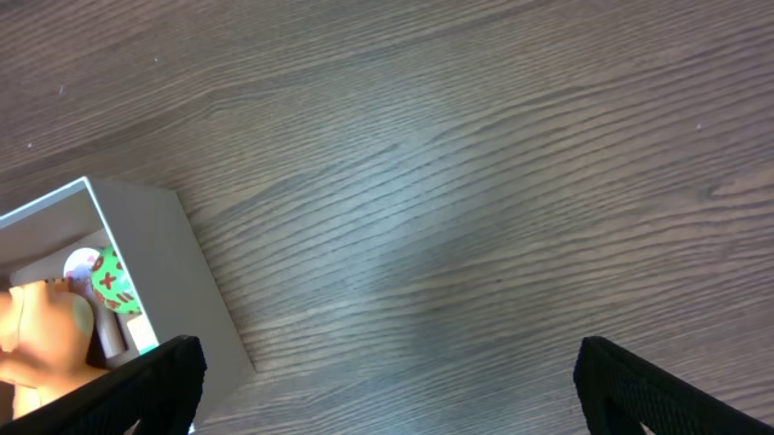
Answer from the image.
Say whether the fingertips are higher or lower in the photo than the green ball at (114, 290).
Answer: The fingertips are lower in the photo.
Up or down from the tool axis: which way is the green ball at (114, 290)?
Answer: Shift down.
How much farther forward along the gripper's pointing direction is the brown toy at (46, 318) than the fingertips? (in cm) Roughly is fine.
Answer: Something like 17 cm.
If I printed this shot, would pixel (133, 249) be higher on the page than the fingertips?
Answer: Yes.
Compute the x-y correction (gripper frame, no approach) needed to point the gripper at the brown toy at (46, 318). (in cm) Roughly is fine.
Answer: Shift 26 cm left and 13 cm down.
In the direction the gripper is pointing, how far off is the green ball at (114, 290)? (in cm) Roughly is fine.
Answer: 17 cm more.
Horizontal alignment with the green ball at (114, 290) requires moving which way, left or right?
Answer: The answer is left.
